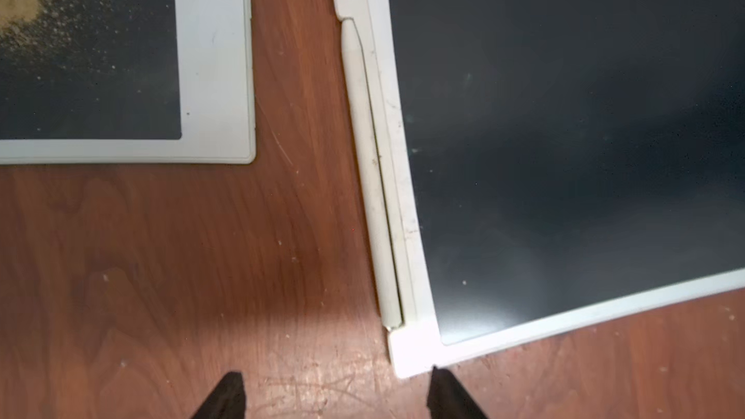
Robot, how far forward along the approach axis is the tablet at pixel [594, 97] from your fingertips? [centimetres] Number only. 8.9
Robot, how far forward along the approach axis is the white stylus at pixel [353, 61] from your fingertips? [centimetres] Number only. 8.6
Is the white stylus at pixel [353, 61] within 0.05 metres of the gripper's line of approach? No
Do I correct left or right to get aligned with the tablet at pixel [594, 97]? right
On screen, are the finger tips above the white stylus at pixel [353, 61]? No
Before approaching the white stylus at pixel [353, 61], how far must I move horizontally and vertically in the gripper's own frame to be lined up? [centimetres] right: 0.5 and up: 6.6
